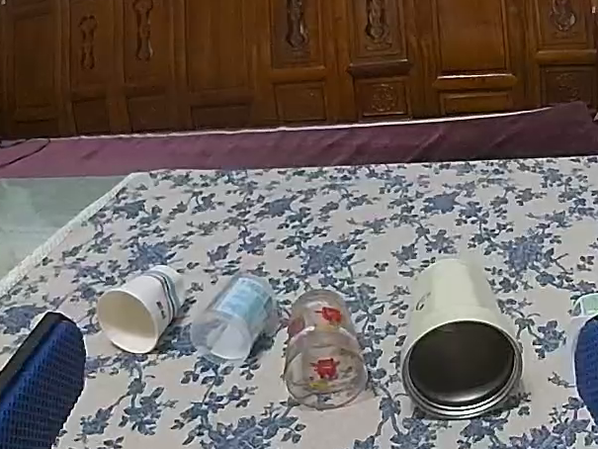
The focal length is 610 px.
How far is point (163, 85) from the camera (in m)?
1.776
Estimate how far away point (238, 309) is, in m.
0.534
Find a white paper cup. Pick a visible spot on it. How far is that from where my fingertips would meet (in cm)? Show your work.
Where the fingertips would meet: at (334, 318), depth ≈ 12.9 cm
White paper cup: at (137, 313), depth ≈ 55.4 cm
Forward = object depth - fingertip depth = 55.4 - 12.9 = 42.5 cm
Right of the fingertips ≈ -18.6 cm
Down from the fingertips ≈ 12.0 cm
Distance = √(forward² + right² + down²) = √(42.5² + (-18.6)² + 12.0²) = 47.9 cm
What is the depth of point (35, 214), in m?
0.958
